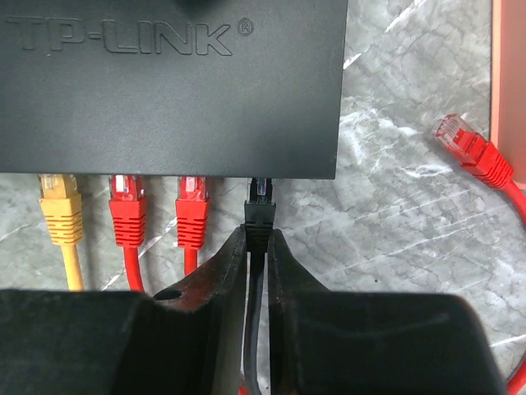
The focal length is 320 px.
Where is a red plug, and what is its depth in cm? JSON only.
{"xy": [192, 202], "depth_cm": 13.7}
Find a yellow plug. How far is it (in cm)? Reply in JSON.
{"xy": [61, 202], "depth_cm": 13.8}
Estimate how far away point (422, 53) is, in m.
0.14
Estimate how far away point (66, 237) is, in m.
0.14
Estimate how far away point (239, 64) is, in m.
0.12
